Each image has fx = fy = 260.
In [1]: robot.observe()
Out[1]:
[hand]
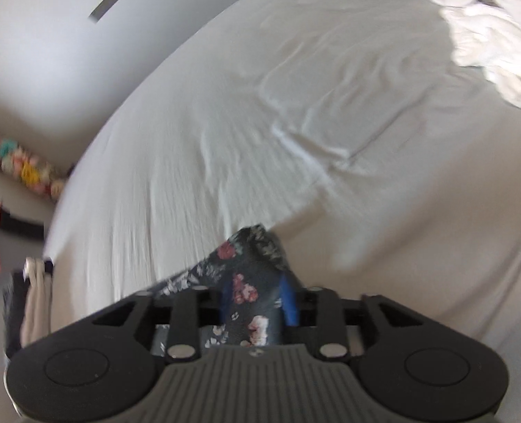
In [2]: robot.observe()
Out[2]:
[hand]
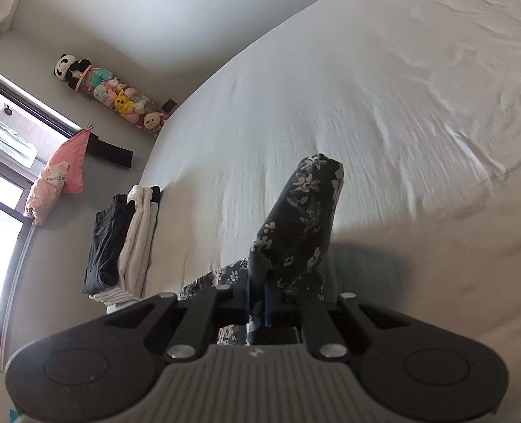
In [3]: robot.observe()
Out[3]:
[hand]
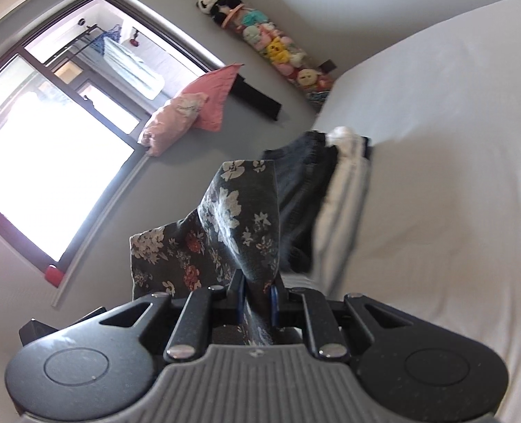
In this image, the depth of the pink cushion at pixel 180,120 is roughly 126.9 centimetres.
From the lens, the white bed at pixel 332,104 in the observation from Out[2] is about 44.7 centimetres away.
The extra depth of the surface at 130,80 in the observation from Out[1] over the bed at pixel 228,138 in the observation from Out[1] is 118.7 centimetres.
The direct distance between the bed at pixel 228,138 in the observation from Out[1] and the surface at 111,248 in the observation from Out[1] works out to 27.2 centimetres.
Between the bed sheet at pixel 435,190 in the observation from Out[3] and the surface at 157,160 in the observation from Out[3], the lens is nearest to the bed sheet at pixel 435,190 in the observation from Out[3].
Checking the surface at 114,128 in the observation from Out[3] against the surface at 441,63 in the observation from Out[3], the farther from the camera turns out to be the surface at 114,128 in the observation from Out[3].
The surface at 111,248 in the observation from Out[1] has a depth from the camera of 38.4 centimetres.
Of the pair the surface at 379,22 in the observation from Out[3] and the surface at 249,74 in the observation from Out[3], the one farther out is the surface at 249,74 in the observation from Out[3].
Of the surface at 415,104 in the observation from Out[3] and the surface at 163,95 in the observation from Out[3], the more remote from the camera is the surface at 163,95 in the observation from Out[3].
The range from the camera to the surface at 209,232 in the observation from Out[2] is 52.5 centimetres.
